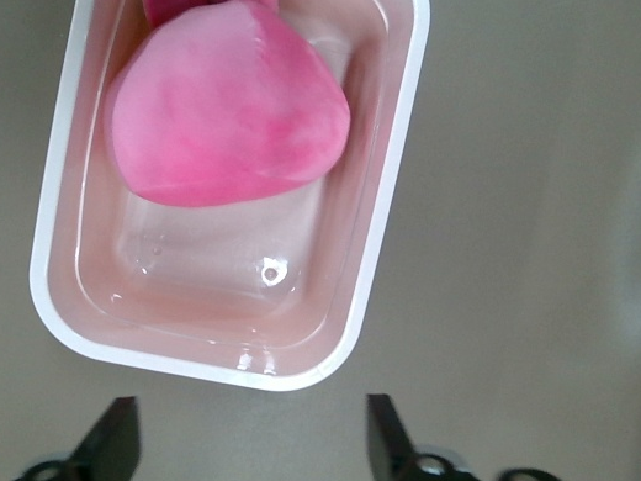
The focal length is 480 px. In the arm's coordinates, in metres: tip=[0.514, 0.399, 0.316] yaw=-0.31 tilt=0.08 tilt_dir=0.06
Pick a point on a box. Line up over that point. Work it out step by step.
Box: at (244, 294)
Where the gripper would land: (247, 272)
Offset right in the image ≈ -0.003 m
Offset up in the image ≈ -0.022 m
Image right, in the arm's axes = (cos(yaw), sin(yaw)) = (cos(-0.31), sin(-0.31)) = (0.952, -0.305)
Image up, in the arm's axes = (-sin(yaw), cos(yaw)) = (0.305, 0.952)
Move = offset right · image right + offset up · image up = -0.003 · (0.952, -0.305) + (-0.022) · (0.305, 0.952) = (-0.010, -0.020) m
Target = tip + move = (0.514, 0.399) + (-0.010, -0.020) = (0.504, 0.379) m
Length of the move = √((-0.010)² + (-0.020)²) = 0.022 m
Already lined up (within 0.02 m)? 0.022 ≥ 0.02, so no
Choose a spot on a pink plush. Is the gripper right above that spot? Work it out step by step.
Pink plush: at (227, 111)
Where the gripper would land: (247, 272)
Offset right in the image ≈ -0.011 m
Offset up in the image ≈ 0.134 m
Image right, in the arm's axes = (cos(yaw), sin(yaw)) = (cos(-0.31), sin(-0.31)) = (0.952, -0.305)
Image up, in the arm's axes = (-sin(yaw), cos(yaw)) = (0.305, 0.952)
Move = offset right · image right + offset up · image up = -0.011 · (0.952, -0.305) + 0.134 · (0.305, 0.952) = (0.030, 0.131) m
Target = tip + move = (0.514, 0.399) + (0.030, 0.131) = (0.544, 0.530) m
Length of the move = √(0.030² + 0.131²) = 0.134 m
Lined up (within 0.02 m)? 0.134 ≥ 0.02, so no
